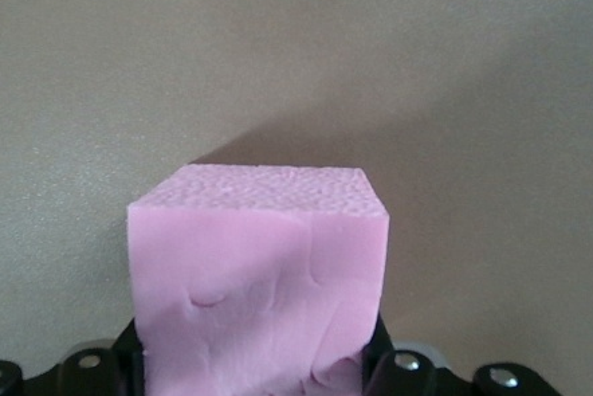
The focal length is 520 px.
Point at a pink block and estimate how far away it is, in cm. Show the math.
Pixel: (258, 261)
Opposite edges: (136, 308), (377, 308)
Size in the image = 377 - 136 = 241 px
Actual size: about 5.6 cm
Distance = focal length * actual size / size in the image = 520 * 5.6 / 241 = 12.1 cm
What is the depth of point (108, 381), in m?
0.106
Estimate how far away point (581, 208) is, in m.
0.177
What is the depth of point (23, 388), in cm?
11.0
